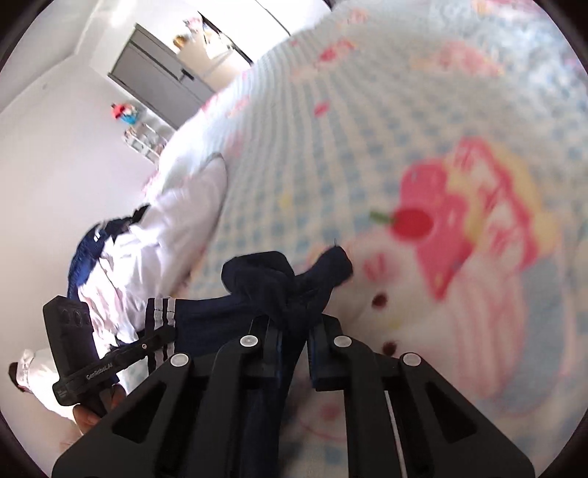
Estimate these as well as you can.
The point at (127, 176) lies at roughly 197.7 centimetres from the camera.
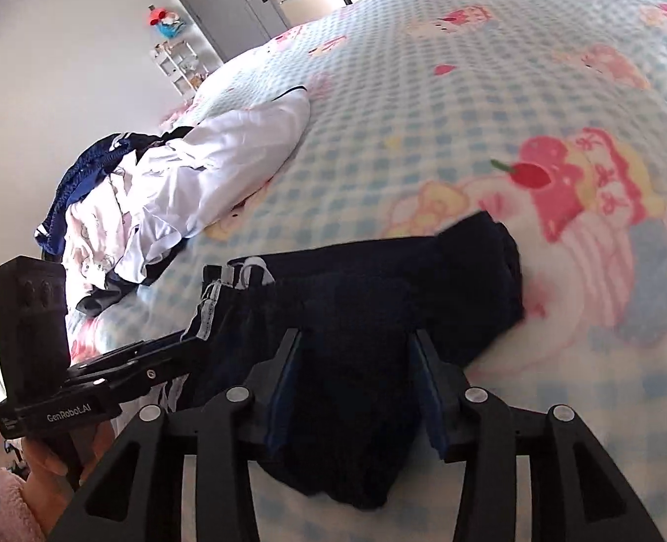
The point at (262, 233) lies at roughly 27.4 centimetres from the camera.
